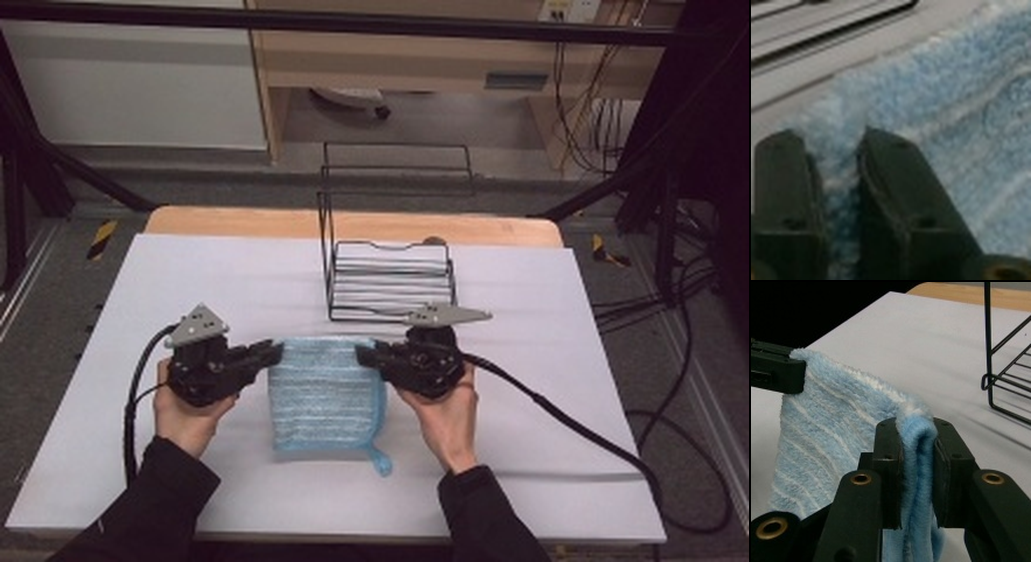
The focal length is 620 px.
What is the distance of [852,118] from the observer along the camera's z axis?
0.356 feet

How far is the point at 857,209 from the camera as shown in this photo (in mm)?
99

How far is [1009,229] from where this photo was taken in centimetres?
15.6

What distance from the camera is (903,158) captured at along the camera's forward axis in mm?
96

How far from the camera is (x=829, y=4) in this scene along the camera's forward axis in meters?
0.37

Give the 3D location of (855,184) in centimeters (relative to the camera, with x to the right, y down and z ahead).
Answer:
(-0.6, 0.7, 10.2)

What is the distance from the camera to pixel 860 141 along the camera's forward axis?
0.347ft

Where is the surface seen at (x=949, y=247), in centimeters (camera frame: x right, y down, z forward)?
(0.6, 1.3, 7.6)

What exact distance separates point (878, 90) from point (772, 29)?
0.24 m

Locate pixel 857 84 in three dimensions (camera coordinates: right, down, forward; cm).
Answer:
(-0.6, -1.0, 11.2)

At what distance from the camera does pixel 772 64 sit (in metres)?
0.32

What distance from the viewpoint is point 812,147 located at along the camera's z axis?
10.3 centimetres

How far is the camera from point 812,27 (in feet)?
1.15
